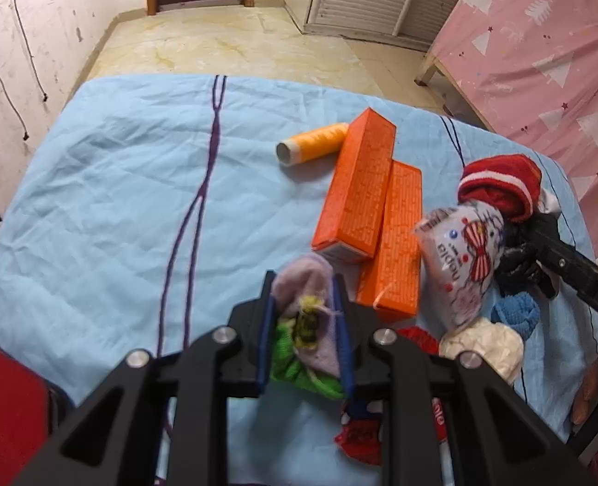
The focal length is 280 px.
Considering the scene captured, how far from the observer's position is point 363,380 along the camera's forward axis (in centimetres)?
6.7

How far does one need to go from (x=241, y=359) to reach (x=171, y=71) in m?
1.692

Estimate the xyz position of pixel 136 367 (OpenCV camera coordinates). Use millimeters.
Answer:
(-43, 34, 62)

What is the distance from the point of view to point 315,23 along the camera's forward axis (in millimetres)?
1572

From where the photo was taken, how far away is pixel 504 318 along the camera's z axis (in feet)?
0.447

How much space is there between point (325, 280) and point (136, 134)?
15.6 centimetres

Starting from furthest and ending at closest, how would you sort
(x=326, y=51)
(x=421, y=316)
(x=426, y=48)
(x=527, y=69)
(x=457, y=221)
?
(x=426, y=48)
(x=326, y=51)
(x=527, y=69)
(x=421, y=316)
(x=457, y=221)

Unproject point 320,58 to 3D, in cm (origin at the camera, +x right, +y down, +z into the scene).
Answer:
(13.3, -115.8, 152.1)

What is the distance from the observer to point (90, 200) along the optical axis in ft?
0.448

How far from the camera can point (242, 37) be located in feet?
4.949

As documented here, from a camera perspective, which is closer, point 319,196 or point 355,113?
point 319,196

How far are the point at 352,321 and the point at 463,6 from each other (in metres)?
1.905

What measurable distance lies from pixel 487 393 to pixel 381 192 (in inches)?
4.49

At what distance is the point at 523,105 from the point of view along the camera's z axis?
0.959 m

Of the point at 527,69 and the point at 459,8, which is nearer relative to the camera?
the point at 527,69

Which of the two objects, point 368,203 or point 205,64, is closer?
point 368,203

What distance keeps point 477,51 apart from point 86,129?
1771mm

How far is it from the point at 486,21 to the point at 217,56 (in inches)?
62.95

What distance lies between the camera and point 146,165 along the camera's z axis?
153 mm

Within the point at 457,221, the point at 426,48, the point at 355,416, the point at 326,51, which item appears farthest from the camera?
the point at 426,48

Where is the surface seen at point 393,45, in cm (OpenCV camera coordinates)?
(77.8, -159.6, 182.8)

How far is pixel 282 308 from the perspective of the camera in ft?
0.324

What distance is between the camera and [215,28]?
4.961ft
